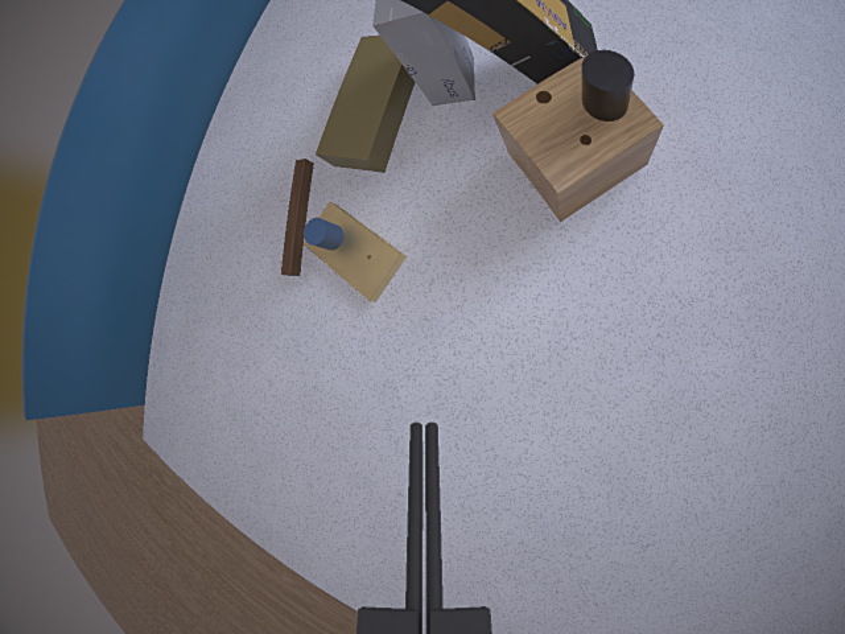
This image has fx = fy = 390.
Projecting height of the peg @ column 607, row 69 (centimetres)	3.5
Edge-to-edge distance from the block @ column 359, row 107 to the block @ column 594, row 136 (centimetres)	10.4
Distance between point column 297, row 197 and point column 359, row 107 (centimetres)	10.3
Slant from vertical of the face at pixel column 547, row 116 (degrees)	90
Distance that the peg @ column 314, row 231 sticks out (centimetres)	2.7
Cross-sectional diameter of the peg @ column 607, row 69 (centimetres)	3.0
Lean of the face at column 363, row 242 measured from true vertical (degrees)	90
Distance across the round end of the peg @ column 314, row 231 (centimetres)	2.4
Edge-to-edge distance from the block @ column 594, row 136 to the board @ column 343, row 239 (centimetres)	11.6
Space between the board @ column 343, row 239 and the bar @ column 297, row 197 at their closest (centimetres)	0.8
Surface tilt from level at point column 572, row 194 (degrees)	90
